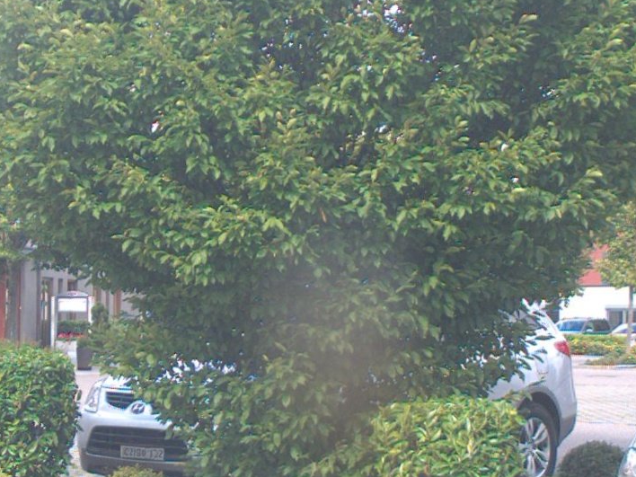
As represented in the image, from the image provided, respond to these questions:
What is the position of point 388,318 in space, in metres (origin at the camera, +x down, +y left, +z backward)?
(0.34, -0.31, -6.42)

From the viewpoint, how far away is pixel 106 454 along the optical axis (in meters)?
10.2

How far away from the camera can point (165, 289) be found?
7.03 meters

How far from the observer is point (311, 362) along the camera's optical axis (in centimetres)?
654

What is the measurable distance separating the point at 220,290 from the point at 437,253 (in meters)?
1.00

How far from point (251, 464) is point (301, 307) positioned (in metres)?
0.91

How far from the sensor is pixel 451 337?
277 inches

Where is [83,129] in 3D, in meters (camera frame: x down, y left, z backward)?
(-0.45, 1.02, -6.25)

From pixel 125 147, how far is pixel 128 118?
14 cm

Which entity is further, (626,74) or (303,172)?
(626,74)

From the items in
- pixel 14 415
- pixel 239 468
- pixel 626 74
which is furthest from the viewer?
pixel 14 415

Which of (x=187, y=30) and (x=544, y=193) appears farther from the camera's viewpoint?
(x=544, y=193)

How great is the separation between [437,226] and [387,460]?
1017 millimetres

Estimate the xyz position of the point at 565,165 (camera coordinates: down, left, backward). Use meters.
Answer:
(-0.31, -1.10, -6.63)

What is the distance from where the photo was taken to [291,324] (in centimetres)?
652

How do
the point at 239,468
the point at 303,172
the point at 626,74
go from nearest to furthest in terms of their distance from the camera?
the point at 303,172 < the point at 626,74 < the point at 239,468

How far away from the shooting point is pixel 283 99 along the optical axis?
19.7ft

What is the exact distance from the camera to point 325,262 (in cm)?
637

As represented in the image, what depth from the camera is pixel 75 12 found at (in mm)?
6779

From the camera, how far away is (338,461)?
6730 millimetres

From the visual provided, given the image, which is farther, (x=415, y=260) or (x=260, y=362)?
(x=260, y=362)

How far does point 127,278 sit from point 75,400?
2.70 m

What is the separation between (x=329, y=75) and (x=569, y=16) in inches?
43.6
